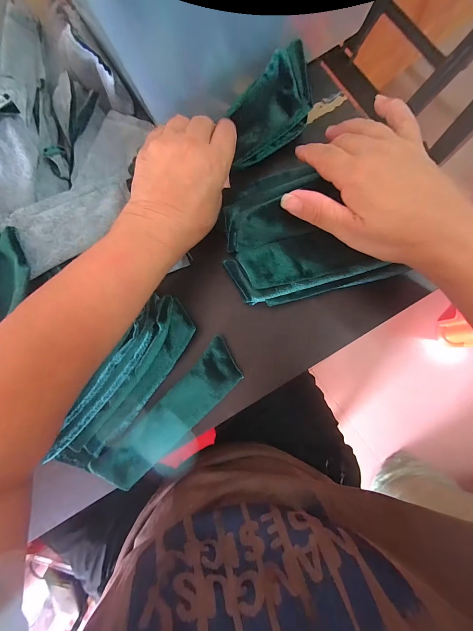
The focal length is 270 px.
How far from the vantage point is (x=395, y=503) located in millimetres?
251

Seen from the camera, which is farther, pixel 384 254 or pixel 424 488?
pixel 424 488

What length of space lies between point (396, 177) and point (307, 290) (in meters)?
0.107

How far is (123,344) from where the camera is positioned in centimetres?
25.0

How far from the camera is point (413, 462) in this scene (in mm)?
857

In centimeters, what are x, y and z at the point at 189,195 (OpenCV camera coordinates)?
(-3.7, -9.3, 21.1)

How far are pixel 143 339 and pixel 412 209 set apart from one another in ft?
0.767

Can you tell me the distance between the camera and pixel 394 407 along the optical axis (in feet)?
2.881

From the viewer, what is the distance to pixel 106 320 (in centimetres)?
18.8

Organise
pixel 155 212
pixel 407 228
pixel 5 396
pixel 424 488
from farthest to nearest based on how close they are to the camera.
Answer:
1. pixel 424 488
2. pixel 155 212
3. pixel 407 228
4. pixel 5 396

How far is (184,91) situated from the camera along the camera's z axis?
24.7cm

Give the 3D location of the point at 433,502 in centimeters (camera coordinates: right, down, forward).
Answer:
(50.8, 48.2, 69.6)

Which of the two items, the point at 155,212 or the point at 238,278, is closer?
the point at 155,212

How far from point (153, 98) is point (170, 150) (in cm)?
6.1

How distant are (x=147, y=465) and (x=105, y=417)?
6.4 cm

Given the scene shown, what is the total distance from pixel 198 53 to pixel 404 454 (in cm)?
110.8

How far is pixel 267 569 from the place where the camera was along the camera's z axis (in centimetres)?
21.7

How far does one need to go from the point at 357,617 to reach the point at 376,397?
821 millimetres

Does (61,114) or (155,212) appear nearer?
(155,212)

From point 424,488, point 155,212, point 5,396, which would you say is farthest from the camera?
point 424,488

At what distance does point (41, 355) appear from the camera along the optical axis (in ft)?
0.537

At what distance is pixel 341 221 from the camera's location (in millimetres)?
203

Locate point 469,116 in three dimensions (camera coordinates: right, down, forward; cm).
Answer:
(31.6, -26.9, 36.5)
